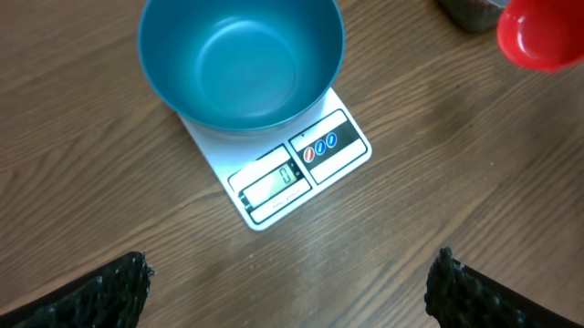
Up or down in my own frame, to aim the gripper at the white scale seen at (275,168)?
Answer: down
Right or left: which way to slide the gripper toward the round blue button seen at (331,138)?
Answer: right
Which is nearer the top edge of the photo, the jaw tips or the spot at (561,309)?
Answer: the jaw tips
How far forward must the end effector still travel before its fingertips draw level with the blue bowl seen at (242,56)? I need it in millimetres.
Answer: 250 mm
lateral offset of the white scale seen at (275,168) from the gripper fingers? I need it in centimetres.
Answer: 1.8 cm left
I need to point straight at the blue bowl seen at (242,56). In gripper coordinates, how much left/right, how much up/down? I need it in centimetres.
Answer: 5.2 cm left, then 3.9 cm up
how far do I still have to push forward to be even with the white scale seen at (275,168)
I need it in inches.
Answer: 7.8 in
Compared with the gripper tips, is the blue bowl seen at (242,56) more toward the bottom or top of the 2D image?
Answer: top
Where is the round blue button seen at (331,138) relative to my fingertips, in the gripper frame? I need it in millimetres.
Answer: 41 mm right, then 40 mm down, then 222 mm forward
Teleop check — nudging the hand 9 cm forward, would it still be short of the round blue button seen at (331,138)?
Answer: yep
